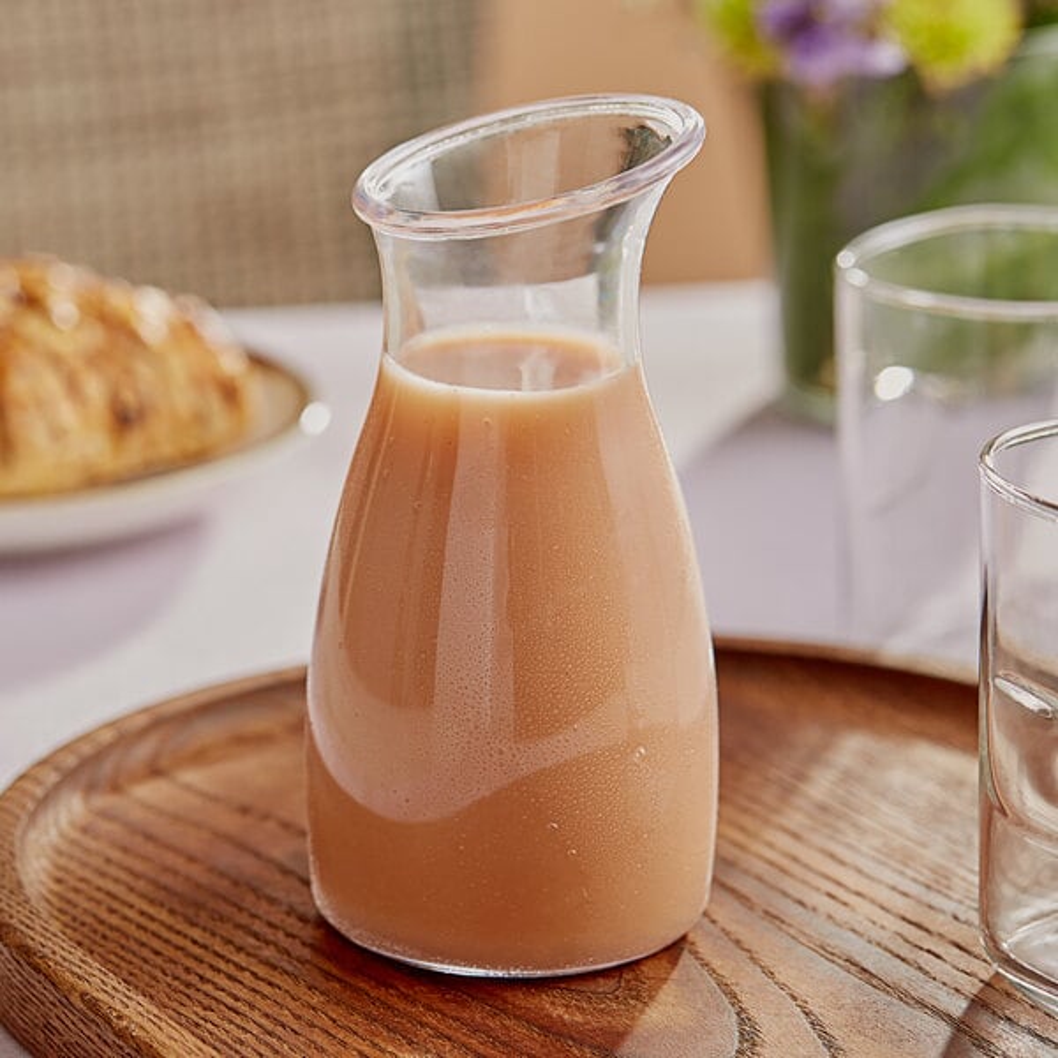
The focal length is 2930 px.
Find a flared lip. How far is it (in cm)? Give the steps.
Position in the image: (526, 210)
Edges: (353, 207), (702, 129)
Apparent span = sqrt((702 - 353)^2 + (207 - 129)^2) = 358 px
True span: about 7.0 cm
Depth = focal length * true span / apparent span = 2930 * 7.0 / 358 = 57.3 cm
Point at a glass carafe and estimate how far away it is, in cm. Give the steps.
Position in the image: (514, 568)
Edges: (506, 970), (528, 110)
Apparent span = sqrt((528 - 506)^2 + (970 - 110)^2) = 860 px
True span: about 17.4 cm
Depth = focal length * true span / apparent span = 2930 * 17.4 / 860 = 59.3 cm
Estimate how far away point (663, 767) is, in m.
0.600
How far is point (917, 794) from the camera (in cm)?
68.7
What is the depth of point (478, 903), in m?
0.592
